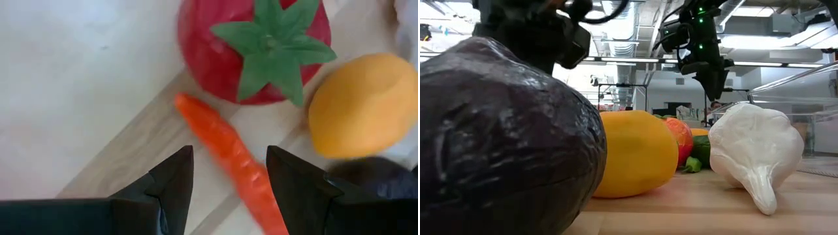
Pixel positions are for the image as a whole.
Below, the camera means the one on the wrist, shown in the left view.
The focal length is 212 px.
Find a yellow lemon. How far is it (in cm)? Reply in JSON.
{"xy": [365, 108], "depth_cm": 11.8}
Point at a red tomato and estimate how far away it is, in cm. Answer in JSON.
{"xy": [251, 46], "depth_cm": 7.4}
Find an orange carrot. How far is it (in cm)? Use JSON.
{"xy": [230, 156], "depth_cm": 12.9}
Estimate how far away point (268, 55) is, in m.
0.076
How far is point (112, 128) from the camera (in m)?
0.127
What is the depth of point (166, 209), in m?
0.063
